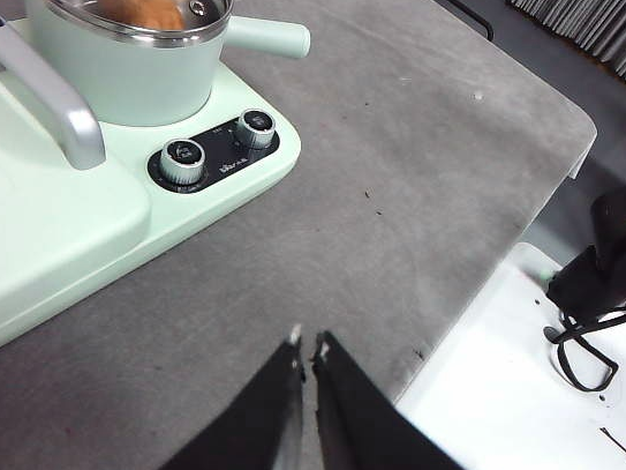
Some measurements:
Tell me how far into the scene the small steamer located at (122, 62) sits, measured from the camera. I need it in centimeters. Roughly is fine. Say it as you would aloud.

Thirty-eight centimetres.

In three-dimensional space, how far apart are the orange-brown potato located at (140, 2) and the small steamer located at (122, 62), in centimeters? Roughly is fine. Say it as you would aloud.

Six centimetres.

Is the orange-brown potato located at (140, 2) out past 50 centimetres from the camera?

No.

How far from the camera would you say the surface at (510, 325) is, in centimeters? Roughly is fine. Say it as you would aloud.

Fifty-two centimetres.

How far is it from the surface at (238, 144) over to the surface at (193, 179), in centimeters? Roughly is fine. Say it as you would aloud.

Seven centimetres.

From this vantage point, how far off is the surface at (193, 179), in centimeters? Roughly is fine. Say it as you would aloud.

Forty-one centimetres.

